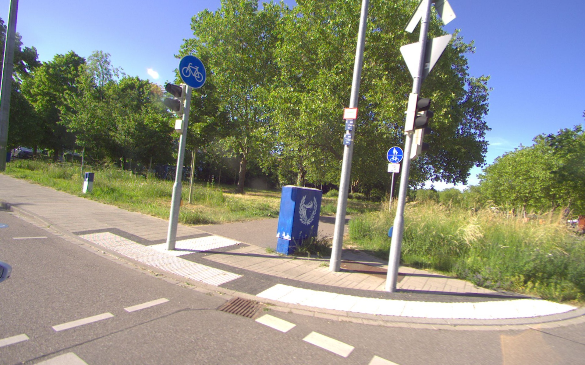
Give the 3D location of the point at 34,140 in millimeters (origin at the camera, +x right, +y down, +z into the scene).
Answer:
(-20915, -3901, 24259)

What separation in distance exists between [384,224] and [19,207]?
10274 millimetres

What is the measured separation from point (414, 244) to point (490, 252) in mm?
1717

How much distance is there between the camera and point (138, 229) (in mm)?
7354

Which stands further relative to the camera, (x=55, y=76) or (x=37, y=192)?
(x=55, y=76)

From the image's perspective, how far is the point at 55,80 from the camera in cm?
3310

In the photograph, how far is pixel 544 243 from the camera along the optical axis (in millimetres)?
6674

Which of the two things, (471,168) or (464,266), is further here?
(471,168)

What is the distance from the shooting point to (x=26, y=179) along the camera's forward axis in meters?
15.3

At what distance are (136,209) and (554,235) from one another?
11.6 m

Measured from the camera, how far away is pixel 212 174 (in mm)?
41486

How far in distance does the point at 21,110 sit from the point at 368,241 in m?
28.7

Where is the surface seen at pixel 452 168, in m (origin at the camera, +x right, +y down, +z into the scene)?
(11.45, -1.57, 21.66)

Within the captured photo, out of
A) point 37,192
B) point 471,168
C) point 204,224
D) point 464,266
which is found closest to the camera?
point 464,266

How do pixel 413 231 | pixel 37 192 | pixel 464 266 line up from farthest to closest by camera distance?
1. pixel 37 192
2. pixel 413 231
3. pixel 464 266

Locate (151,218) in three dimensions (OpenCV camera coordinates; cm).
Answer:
(-420, 80, 887)

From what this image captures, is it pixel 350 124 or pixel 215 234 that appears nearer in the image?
pixel 350 124

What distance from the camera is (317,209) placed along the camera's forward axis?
23.0ft

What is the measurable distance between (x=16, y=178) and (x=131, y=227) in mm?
12872

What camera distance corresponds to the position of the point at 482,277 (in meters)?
5.52

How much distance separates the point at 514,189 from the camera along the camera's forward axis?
48551 mm

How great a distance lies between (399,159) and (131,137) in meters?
21.3

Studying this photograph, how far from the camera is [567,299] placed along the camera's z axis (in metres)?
5.30
